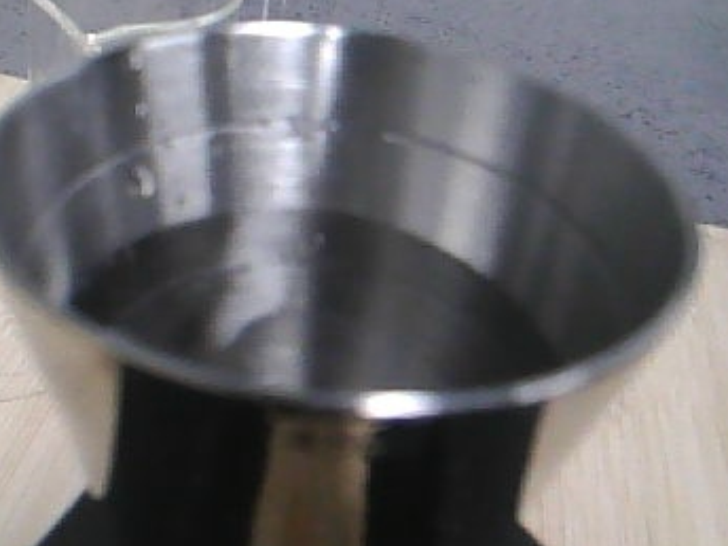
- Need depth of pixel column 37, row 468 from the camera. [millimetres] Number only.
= 191
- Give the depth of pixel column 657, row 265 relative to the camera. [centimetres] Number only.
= 8.9
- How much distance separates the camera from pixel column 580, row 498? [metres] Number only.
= 0.210
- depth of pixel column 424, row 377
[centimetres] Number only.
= 11.2
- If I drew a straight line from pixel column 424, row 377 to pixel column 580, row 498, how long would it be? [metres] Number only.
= 0.109
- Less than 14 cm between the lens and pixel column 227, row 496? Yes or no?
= Yes
